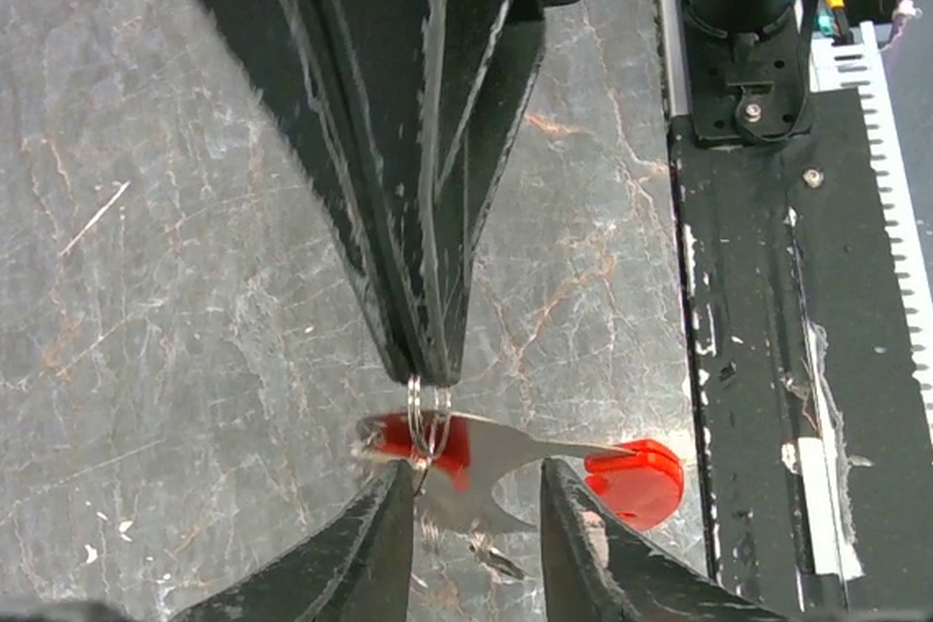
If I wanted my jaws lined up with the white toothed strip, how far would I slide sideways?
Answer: 230 mm to the right
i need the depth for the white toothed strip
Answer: 437 mm
